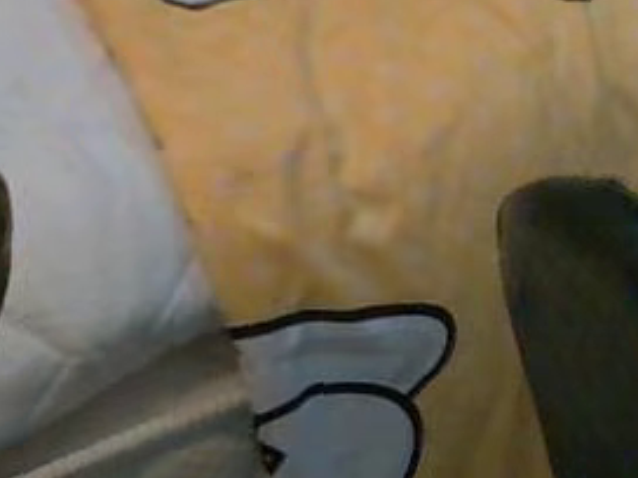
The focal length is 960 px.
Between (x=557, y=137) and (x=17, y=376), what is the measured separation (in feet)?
0.942

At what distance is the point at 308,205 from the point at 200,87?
8.3 cm

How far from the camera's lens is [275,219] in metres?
0.447

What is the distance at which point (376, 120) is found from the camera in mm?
472

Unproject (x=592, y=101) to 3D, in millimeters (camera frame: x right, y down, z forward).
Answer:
(140, -72, 510)

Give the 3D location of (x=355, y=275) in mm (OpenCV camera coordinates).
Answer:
(16, 16, 458)

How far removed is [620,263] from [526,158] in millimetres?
415

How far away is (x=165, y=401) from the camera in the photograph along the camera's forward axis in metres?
0.448

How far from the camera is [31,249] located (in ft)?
1.386

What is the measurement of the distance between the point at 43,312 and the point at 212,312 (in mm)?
77

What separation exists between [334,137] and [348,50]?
0.190ft

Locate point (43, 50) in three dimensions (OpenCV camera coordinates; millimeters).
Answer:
(-153, -104, 509)

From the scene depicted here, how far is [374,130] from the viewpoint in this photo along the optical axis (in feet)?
1.542

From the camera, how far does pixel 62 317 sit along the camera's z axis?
1.371 ft

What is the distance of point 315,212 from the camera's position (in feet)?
1.484

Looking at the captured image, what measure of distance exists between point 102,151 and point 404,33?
0.563 ft

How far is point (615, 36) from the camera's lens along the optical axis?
20.81 inches

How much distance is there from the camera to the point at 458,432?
1.708 feet
